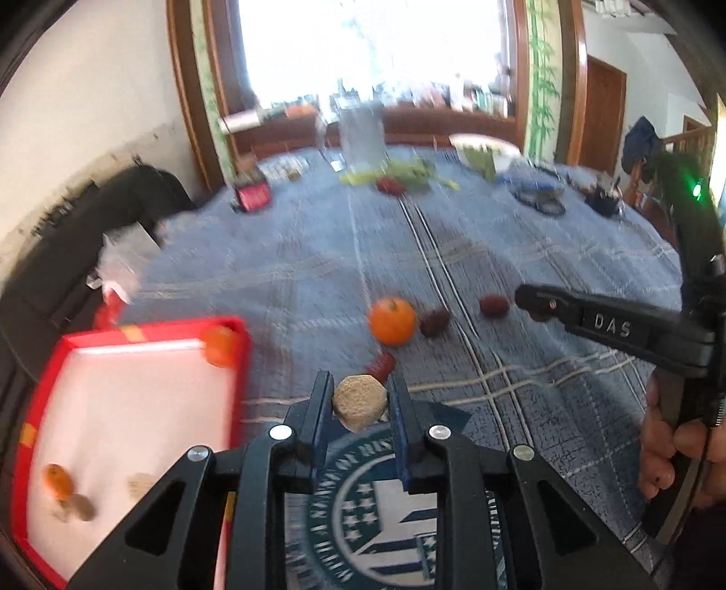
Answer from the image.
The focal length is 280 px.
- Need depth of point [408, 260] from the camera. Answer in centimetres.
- about 28.4 centimetres
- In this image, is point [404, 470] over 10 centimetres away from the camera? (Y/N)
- N
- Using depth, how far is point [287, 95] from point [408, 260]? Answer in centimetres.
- about 127.3 centimetres
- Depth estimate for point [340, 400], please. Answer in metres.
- about 0.112 metres
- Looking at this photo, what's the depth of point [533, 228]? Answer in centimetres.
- about 29.9 centimetres
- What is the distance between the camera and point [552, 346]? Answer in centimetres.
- about 19.1 centimetres
